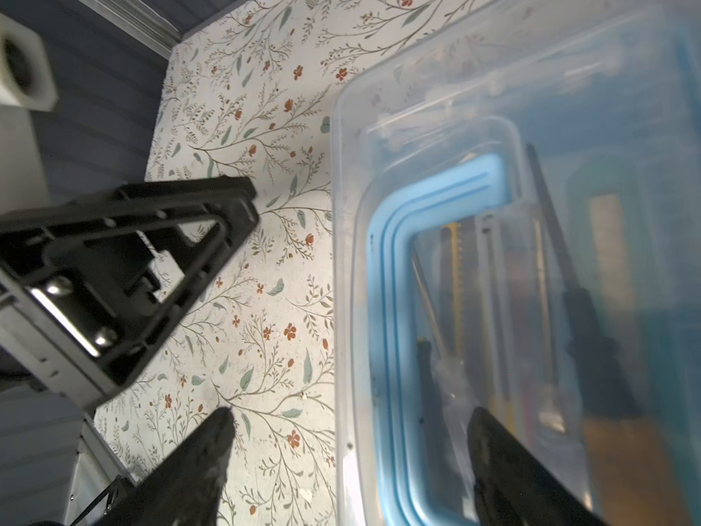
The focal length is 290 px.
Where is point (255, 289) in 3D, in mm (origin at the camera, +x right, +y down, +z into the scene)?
(-114, 29, 354)

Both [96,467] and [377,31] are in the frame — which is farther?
[96,467]

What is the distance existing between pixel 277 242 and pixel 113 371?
241mm

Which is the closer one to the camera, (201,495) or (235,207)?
(201,495)

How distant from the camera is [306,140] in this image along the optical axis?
0.339m

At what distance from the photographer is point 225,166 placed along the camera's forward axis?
0.426 meters

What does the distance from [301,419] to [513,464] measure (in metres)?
0.256

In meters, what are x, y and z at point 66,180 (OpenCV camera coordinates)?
(-0.509, -0.139, 0.527)

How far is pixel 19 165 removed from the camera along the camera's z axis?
5.22 inches

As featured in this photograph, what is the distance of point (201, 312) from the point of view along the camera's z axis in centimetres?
41.1

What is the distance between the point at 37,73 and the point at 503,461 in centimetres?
23.7

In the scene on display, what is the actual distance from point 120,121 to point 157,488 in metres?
0.733

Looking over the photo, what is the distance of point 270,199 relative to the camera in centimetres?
36.0

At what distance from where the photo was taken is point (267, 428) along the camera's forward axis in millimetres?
315

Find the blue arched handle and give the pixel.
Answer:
[392,296]

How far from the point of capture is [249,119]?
0.408 m

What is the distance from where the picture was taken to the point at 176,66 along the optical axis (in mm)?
567

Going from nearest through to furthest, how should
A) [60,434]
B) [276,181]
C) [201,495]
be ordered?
1. [201,495]
2. [276,181]
3. [60,434]
